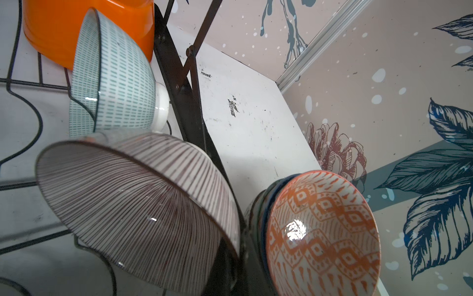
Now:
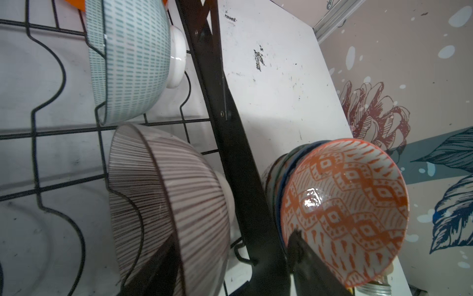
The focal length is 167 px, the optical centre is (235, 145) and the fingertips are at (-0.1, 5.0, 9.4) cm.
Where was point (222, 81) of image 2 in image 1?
[201, 126]
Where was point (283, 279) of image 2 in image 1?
out of view
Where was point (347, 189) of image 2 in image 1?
[324, 219]
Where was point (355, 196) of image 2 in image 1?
[332, 225]
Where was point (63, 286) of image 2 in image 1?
out of view
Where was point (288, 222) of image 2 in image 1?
[274, 261]
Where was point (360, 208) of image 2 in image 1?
[338, 237]
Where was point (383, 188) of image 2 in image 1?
[353, 214]
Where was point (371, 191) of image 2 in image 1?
[344, 218]
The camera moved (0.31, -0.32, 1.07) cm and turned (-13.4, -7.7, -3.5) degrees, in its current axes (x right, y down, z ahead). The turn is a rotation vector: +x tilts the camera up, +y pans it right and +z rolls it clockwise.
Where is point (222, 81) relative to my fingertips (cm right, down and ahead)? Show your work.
Match in image 1: (201, 126)
Lens distortion: small
Corrected for the turn = (201, 126) rotated by (13.4, 7.7, 3.5) degrees = (225, 84)
Disparity in x = 225 - 222 = 3 px, too small to triangulate
Estimated depth: about 15.8 cm
Right of the camera: about -1.3 cm
Down from the camera: about -5.7 cm
From the fingertips = (right, down, depth) - fingertips = (-1.3, -5.7, 15.8) - (-0.1, 5.0, 9.4) = (-1.2, -10.7, 6.4) cm
Is that point where the fingertips would close? no
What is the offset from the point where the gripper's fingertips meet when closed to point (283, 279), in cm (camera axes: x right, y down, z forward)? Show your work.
Match in image 1: out of view, so can't triangulate
Estimated depth: about 13.2 cm
Right of the camera: about 3.8 cm
Down from the camera: about 9.9 cm
From the fingertips = (right, down, depth) - fingertips = (3.8, 9.9, 13.2) - (-0.1, 5.0, 9.4) = (3.9, 4.9, 3.8) cm
Is that point where the fingertips would close? no
